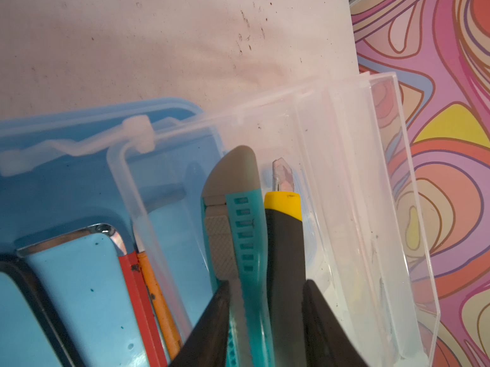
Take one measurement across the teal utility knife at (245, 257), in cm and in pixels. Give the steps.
True span ≈ 2.6 cm
Edge pixels: (207, 261), (267, 255)
Span in pixels = √((267 − 207)² + (261 − 255)²) = 60 px
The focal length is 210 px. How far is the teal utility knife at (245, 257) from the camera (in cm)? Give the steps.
Depth = focal length × true span / span in pixels = 210 × 2.6 / 60 = 9.1 cm
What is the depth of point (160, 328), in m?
0.16
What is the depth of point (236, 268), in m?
0.09
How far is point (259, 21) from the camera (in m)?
0.26
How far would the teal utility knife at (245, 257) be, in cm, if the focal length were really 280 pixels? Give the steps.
Depth = focal length × true span / span in pixels = 280 × 2.6 / 60 = 12.1 cm
